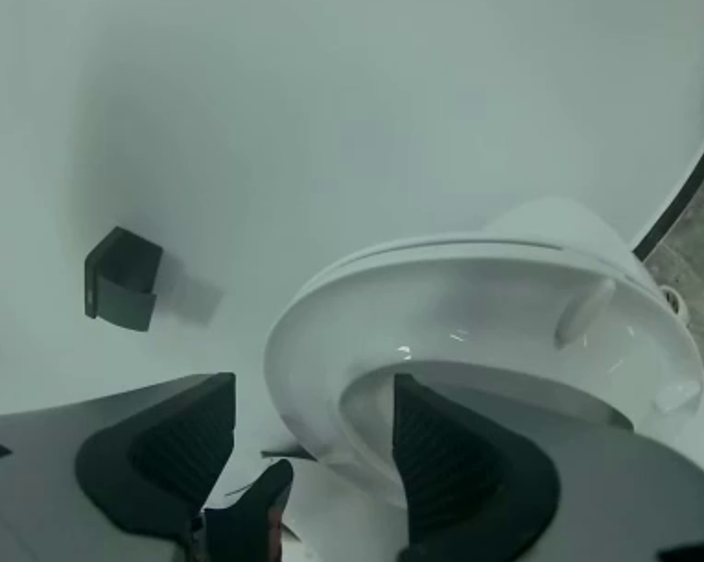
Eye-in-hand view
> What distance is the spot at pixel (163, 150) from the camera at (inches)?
It's about 12.9 in away.
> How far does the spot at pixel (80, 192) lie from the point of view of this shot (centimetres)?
Its depth is about 34.2 cm.
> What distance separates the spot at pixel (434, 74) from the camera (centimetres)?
The camera is 30.6 cm from the spot at pixel (434, 74).
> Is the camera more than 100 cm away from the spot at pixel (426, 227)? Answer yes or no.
no
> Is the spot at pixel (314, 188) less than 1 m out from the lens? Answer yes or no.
yes
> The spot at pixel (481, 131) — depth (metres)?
About 0.363 m from the camera.
